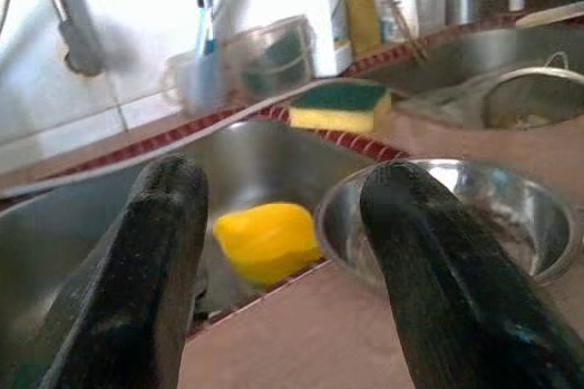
(1) depth from camera for the sponge at (346,106)
Solution: ~478mm
(2) Find the distance between the steel bowl at (532,222) and the camera.
Solution: ~277mm
(3) How long is the sponge at (346,106) in actual size?
Solution: ~108mm
